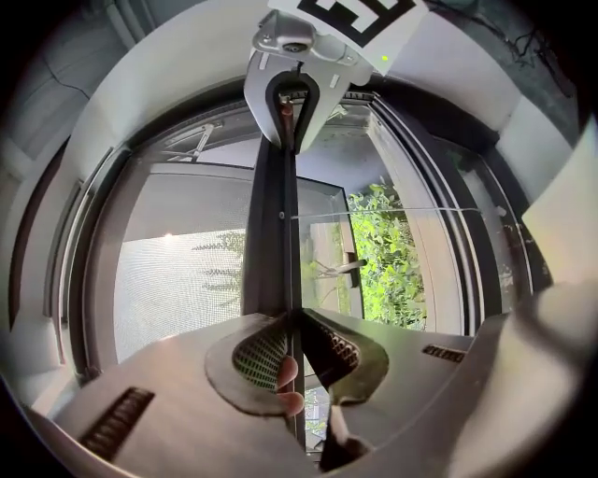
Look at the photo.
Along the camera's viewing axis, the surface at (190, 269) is 0.315 m out.
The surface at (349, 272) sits 0.453 m from the camera.
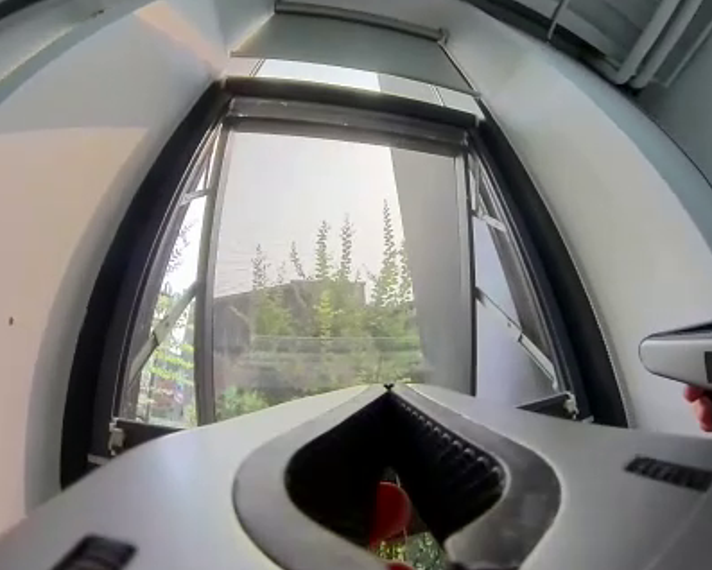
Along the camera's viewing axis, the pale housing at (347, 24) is 0.795 m out.
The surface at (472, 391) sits 0.676 m from the camera.
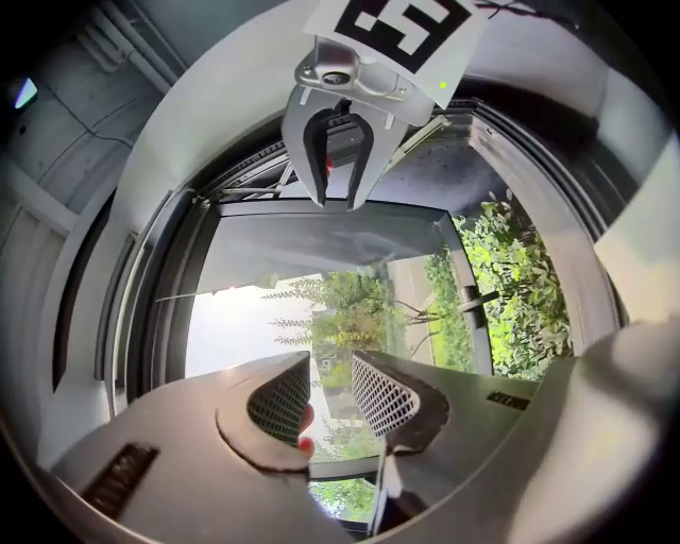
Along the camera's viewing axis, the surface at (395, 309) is 0.380 m out.
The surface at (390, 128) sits 0.097 m from the camera.
